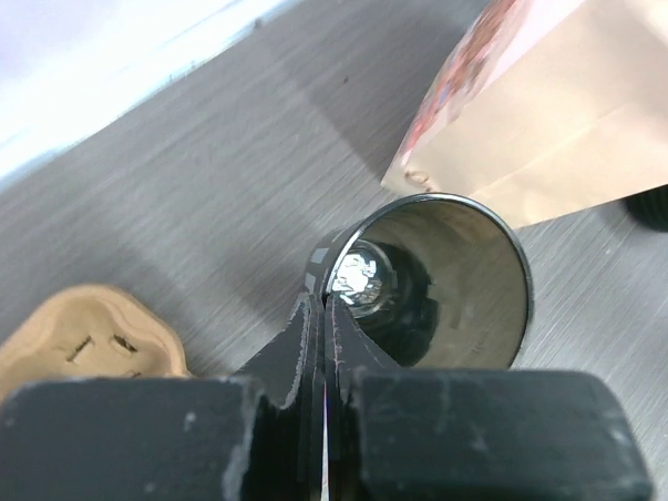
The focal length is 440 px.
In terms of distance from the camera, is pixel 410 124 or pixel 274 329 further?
pixel 410 124

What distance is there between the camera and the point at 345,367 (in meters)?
0.08

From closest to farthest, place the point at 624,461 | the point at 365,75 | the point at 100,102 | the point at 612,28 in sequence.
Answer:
the point at 624,461
the point at 612,28
the point at 100,102
the point at 365,75

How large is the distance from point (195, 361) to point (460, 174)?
0.26 metres

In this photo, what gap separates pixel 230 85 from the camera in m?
0.40

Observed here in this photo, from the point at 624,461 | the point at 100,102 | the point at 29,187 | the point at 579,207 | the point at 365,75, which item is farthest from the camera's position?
the point at 365,75

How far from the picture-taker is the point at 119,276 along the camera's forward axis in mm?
353

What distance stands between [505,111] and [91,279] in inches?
12.90

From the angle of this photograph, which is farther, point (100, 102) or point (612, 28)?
point (100, 102)

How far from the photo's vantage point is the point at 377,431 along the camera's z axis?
0.106ft

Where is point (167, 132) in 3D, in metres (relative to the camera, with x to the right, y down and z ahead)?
(-0.146, -0.103, 0.379)

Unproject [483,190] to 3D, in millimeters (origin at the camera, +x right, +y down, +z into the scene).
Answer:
(114, -46, 331)

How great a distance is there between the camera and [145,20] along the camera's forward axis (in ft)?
1.19

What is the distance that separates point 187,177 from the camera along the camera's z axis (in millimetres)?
378

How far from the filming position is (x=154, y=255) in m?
0.36

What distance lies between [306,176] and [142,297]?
0.18 metres

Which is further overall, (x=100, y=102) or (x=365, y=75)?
(x=365, y=75)

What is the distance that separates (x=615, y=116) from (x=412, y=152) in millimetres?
165

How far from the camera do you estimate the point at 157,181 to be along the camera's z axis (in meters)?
0.37

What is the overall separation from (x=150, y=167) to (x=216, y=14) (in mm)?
165

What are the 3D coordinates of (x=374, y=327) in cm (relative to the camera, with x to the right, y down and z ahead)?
(2.3, 4.3, 24.6)

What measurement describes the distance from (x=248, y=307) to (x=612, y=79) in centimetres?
29.7

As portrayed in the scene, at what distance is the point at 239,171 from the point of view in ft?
1.28
